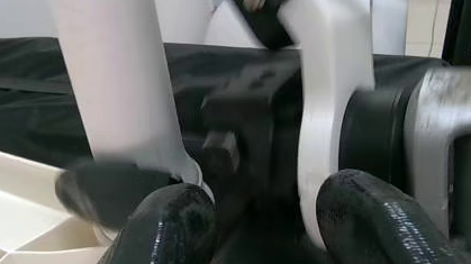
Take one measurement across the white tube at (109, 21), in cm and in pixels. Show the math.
True size ~ 3.3 cm
Edge pixels: (59, 33), (155, 11)
Apparent size = sqrt((155 - 59)**2 + (33 - 11)**2) = 98 px
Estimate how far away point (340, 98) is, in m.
0.137
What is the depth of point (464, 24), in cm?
85.5
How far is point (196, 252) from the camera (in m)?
0.084
